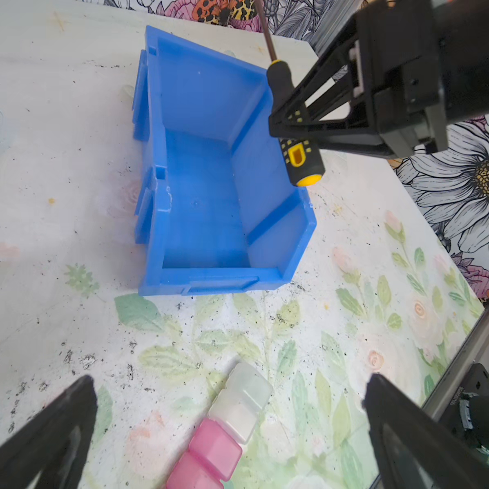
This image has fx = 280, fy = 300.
Input: Which is closest to the pincers, the bin at (214, 282) or the screwdriver at (280, 83)?
Output: Nearer: the bin
